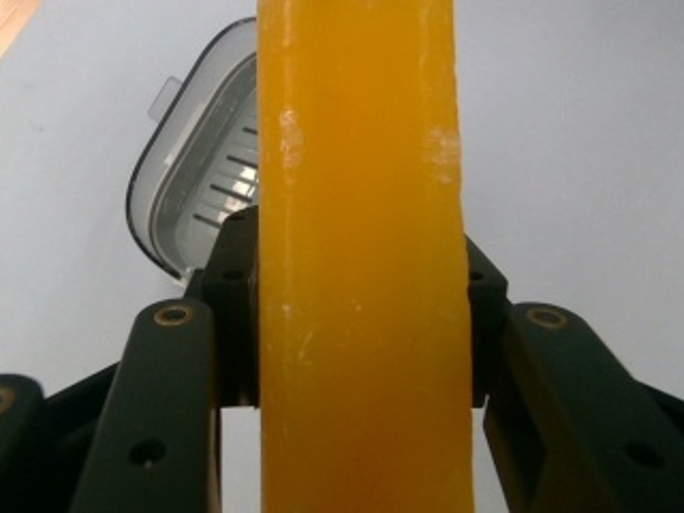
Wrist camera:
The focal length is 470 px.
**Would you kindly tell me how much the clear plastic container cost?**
Can't tell from the photo.

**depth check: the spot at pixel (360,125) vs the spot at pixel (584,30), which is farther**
The spot at pixel (584,30)

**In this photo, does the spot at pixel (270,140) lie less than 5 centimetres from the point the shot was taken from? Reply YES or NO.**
NO

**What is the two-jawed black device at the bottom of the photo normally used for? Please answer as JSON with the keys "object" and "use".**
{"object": "gripper", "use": "grasping and holding objects"}

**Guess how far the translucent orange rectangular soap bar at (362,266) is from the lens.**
Approx. 7.5 centimetres

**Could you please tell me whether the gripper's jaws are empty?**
No, the jaws are holding an orange bar.

